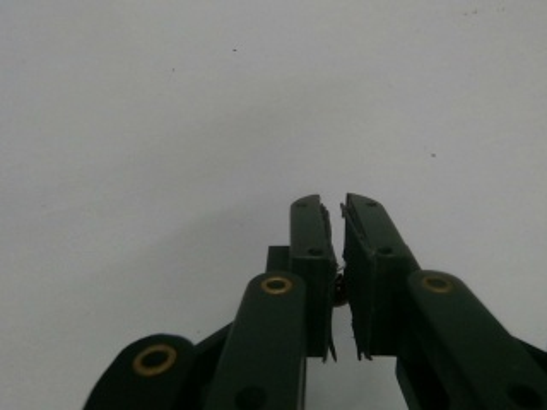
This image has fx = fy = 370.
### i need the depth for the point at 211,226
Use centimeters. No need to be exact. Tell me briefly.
The point at 211,226 sits 15 centimeters from the camera.

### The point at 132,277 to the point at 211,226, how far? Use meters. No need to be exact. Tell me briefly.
Measured point to point, the point at 132,277 and the point at 211,226 are 0.03 meters apart.

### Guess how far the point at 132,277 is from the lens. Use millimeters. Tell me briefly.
The camera sees the point at 132,277 at a depth of 136 millimeters.

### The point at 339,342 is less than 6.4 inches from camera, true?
yep

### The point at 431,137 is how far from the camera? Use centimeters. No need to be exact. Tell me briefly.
The z-distance from the camera to the point at 431,137 is 16 centimeters.

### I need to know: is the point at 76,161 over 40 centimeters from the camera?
nope

